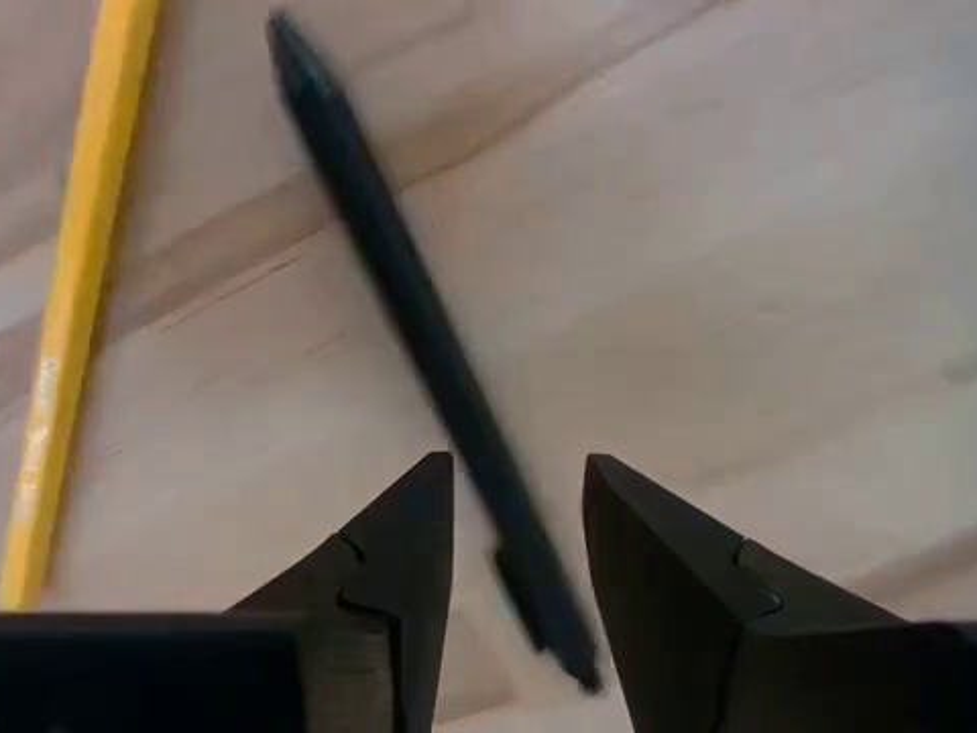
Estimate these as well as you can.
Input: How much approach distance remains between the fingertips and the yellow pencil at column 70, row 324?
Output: 9 mm
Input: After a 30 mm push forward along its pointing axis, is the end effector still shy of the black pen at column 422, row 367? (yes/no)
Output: No
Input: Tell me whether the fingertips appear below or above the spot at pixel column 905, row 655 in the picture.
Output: Above
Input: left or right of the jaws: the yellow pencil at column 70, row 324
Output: Left
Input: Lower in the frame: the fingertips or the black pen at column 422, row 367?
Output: The fingertips
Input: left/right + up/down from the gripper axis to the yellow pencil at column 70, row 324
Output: 77 mm to the left, 25 mm up
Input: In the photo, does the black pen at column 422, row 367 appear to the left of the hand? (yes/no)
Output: Yes
